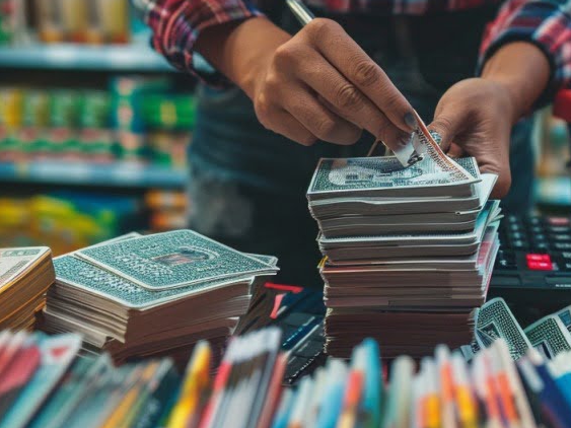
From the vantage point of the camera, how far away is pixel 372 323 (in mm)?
734

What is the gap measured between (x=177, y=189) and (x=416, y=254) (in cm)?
239

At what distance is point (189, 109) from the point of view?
290 cm

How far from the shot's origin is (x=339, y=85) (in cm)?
80

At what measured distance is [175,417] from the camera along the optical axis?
1.58ft

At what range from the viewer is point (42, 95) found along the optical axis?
308 cm

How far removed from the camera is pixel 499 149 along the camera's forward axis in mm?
901

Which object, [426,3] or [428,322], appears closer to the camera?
[428,322]

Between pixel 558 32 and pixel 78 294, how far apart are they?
72cm

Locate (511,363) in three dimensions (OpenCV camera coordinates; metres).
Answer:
(0.14, 0.09, 0.51)

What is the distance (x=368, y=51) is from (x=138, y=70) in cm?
204

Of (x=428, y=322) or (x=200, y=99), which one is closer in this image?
(x=428, y=322)

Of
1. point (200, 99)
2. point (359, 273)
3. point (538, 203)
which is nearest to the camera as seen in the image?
point (359, 273)

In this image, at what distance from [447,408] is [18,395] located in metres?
0.24

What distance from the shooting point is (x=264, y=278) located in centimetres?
88

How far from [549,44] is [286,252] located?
1.61 feet

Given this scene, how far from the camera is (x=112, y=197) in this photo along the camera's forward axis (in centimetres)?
317

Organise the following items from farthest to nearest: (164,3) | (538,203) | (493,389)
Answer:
1. (538,203)
2. (164,3)
3. (493,389)

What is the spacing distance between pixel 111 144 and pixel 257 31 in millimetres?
2110

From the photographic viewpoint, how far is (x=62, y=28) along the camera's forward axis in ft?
9.81

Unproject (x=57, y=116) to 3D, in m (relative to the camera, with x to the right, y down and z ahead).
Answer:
(-0.80, -0.35, 3.08)

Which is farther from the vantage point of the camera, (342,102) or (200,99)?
(200,99)

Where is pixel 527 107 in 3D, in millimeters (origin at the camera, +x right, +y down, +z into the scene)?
(321, -142, 1087)
